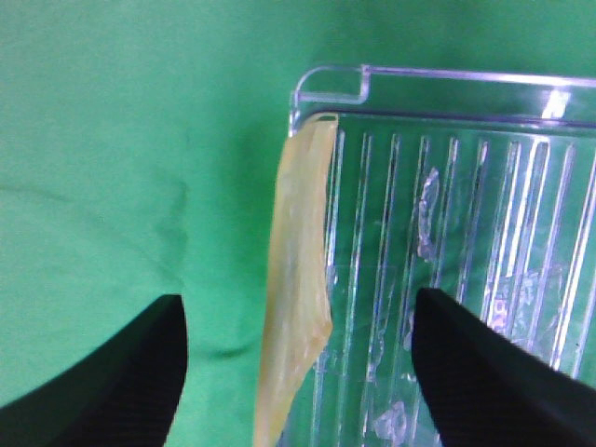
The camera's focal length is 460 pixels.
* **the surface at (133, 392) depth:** 86 mm.
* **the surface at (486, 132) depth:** 177 mm.
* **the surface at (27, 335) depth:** 206 mm.
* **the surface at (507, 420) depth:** 74 mm.
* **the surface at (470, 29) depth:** 169 mm.
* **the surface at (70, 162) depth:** 187 mm.
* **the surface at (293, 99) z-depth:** 177 mm.
